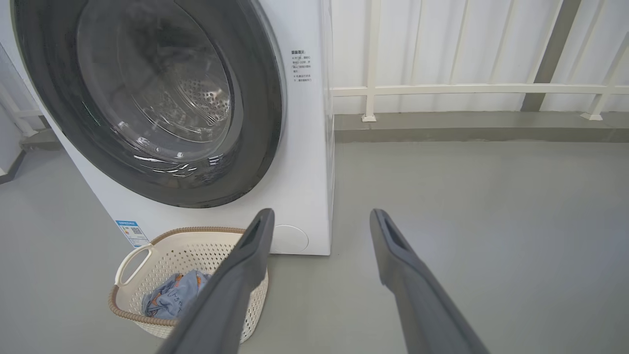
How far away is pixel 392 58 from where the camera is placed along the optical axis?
115.4 centimetres

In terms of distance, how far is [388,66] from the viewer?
1173mm

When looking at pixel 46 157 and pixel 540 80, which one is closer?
pixel 540 80

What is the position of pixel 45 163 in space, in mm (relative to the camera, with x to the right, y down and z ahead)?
(-1434, -48, 1259)

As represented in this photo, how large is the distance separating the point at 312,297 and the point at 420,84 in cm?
109.4

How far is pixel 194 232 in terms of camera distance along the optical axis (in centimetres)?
56.8

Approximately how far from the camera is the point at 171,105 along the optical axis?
1.559 ft

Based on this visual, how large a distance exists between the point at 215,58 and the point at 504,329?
71.6cm

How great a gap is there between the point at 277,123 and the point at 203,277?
0.40 metres

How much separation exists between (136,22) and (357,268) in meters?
0.65

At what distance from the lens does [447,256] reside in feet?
1.97

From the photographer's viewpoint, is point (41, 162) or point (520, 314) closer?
point (520, 314)

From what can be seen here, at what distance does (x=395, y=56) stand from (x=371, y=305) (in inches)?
42.16

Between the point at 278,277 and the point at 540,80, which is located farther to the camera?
the point at 540,80

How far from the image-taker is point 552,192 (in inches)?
30.06

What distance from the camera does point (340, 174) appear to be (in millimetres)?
962

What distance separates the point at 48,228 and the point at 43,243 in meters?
0.08

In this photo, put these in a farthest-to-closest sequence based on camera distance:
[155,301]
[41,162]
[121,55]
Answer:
[41,162]
[155,301]
[121,55]

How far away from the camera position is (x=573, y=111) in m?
1.14

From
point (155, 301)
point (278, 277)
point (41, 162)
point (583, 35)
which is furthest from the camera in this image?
point (41, 162)

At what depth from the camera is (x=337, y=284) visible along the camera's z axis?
1.834ft

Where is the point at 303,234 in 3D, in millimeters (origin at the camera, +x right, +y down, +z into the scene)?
(-21, 142, 569)

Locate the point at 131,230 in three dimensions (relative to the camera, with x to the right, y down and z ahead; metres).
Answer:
(-0.469, 0.150, 0.630)
